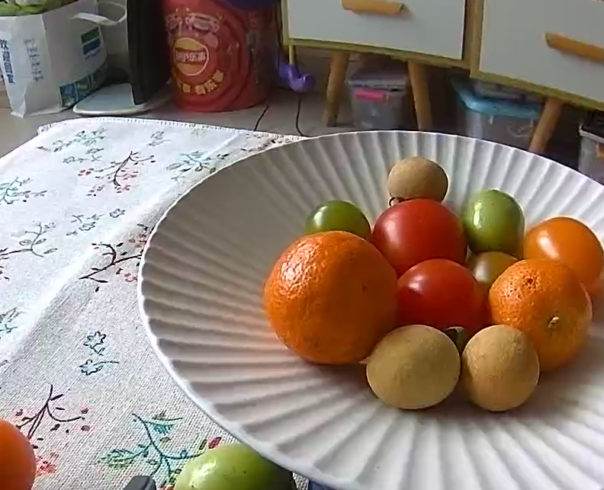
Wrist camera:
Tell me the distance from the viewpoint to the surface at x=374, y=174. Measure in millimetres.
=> The surface at x=374, y=174 is at a depth of 266 millimetres.
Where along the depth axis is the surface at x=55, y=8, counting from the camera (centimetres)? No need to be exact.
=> From the lens, the surface at x=55, y=8 is about 129 centimetres away.
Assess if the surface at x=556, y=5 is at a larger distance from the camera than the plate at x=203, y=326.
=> yes
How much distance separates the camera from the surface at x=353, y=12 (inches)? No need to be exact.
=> The surface at x=353, y=12 sits 41 inches from the camera.
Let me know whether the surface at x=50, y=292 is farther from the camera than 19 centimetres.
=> yes
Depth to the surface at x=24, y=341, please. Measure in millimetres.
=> Along the camera's viewing axis, the surface at x=24, y=341 is 211 millimetres out.
